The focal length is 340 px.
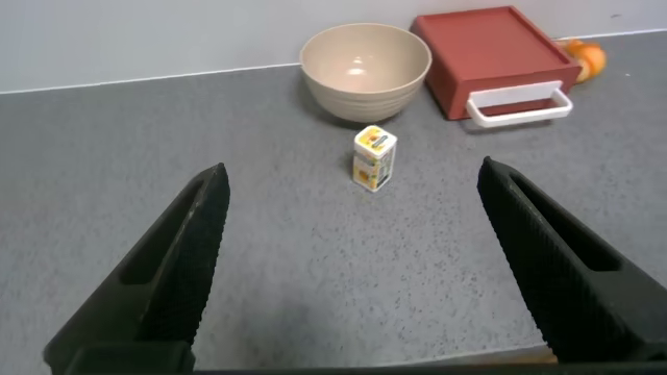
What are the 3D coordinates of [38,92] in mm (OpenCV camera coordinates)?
(-565, -184, 651)

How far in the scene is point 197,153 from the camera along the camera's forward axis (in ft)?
1.735

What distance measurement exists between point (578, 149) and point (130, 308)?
613mm

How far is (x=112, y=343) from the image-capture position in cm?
6.0

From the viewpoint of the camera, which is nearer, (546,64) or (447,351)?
(447,351)

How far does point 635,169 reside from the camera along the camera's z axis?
478 mm

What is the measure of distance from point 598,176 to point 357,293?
0.386 m

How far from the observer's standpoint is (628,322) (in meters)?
0.061

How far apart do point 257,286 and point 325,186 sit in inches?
6.51

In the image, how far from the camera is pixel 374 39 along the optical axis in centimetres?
58.0

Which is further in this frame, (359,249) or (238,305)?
(359,249)

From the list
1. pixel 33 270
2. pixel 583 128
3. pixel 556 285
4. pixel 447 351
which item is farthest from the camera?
pixel 583 128

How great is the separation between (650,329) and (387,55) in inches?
22.84

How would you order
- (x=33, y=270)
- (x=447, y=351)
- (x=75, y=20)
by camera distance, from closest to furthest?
(x=447, y=351) → (x=33, y=270) → (x=75, y=20)

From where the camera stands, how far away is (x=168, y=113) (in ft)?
1.956

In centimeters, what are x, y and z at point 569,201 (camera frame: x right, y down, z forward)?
(32.6, 2.0, 44.8)

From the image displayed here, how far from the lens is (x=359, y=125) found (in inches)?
21.90

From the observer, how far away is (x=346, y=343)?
35.0cm

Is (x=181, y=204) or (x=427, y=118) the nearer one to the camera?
(x=181, y=204)

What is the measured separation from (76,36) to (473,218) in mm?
728

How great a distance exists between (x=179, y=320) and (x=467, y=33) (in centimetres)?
65.0

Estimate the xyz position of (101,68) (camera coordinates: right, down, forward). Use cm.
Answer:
(-43.5, -22.8, 64.3)

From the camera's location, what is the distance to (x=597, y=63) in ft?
1.905
